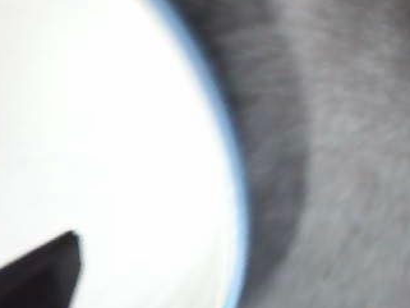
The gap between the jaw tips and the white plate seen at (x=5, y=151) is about 16 centimetres.
